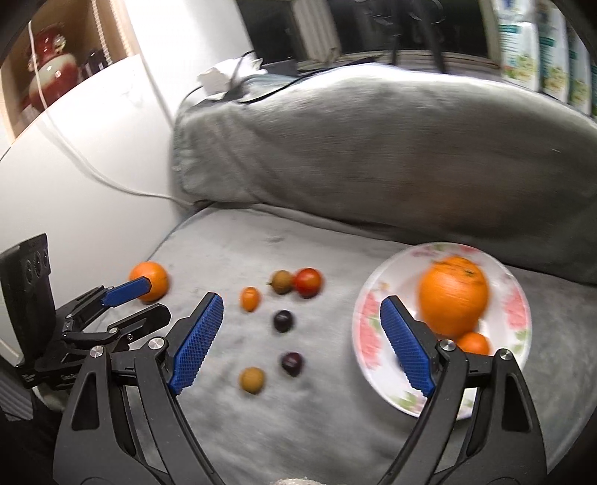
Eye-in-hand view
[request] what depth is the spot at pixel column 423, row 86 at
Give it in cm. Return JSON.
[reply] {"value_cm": 14.5}
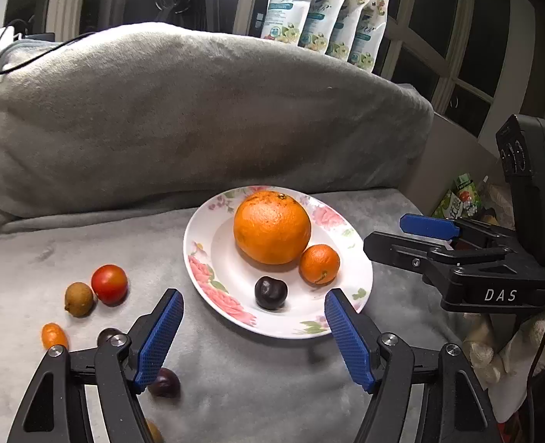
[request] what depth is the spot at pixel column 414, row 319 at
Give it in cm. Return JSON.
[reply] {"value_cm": 20.9}
